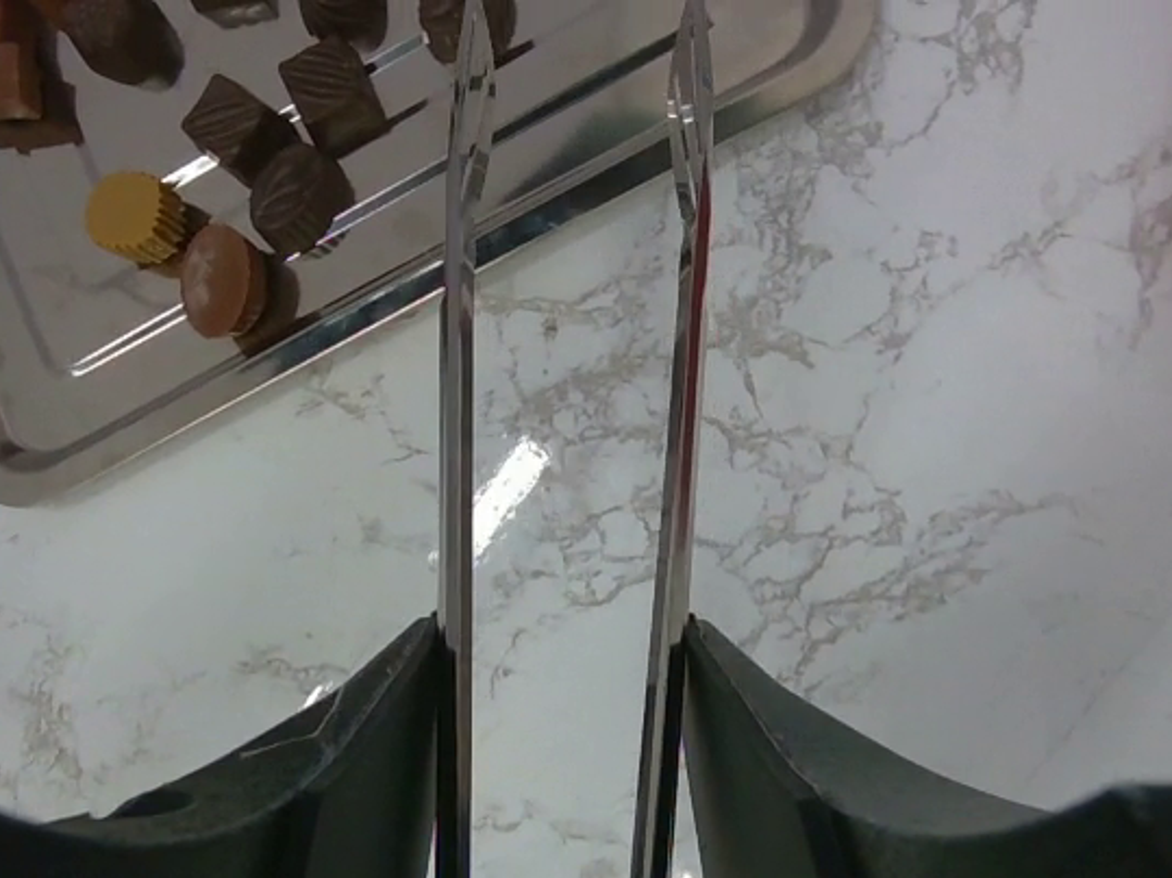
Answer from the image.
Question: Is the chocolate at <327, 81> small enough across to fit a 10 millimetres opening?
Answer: No

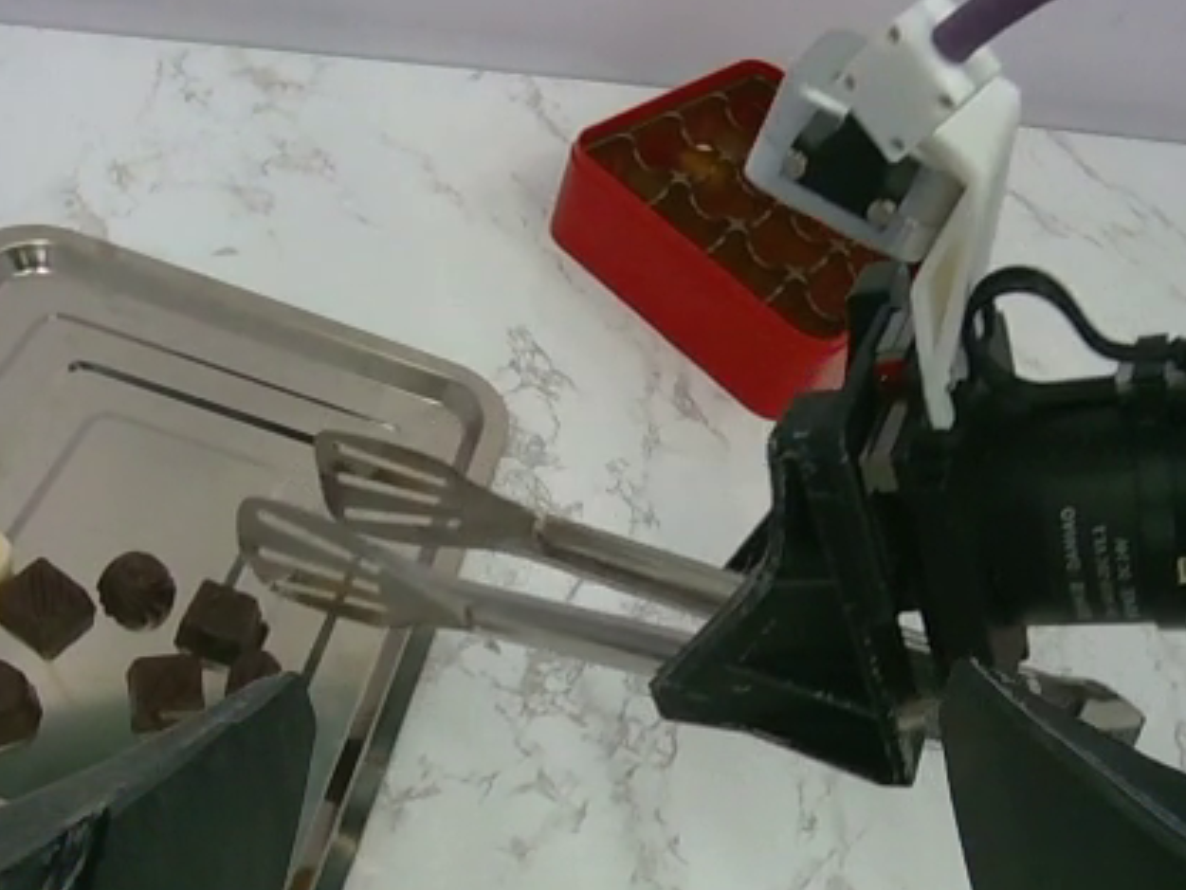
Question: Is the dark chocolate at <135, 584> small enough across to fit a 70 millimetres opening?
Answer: Yes

